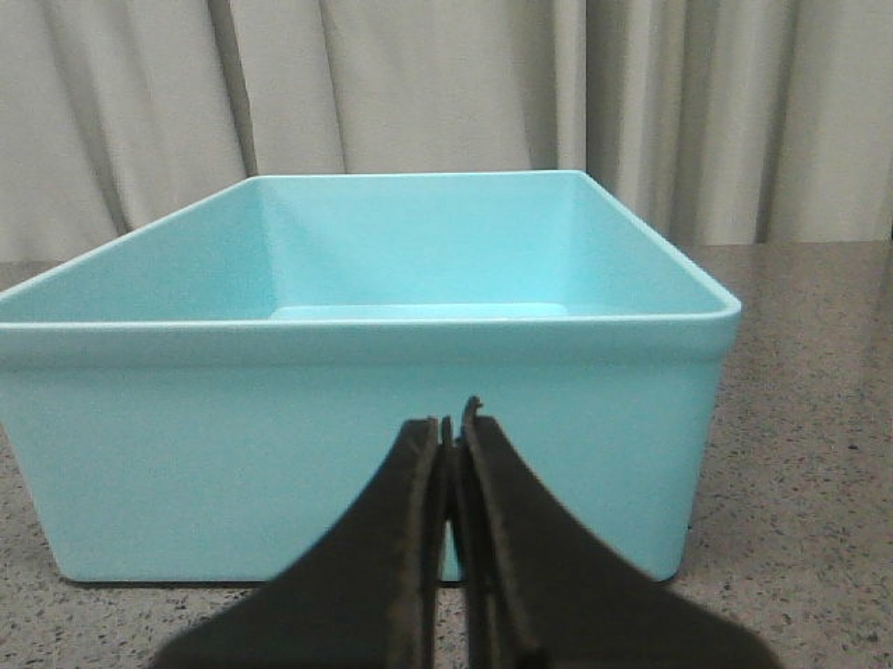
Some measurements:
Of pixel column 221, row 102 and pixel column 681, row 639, pixel column 681, row 639 is lower.
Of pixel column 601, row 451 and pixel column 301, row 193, pixel column 601, row 451 is lower.
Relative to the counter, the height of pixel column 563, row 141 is 10cm.
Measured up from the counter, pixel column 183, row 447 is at 6cm.
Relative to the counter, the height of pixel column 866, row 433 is 0cm.
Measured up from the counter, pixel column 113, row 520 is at 3cm.
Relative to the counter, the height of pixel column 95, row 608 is 0cm.
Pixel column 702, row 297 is 10cm above the counter.
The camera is 17cm above the counter.
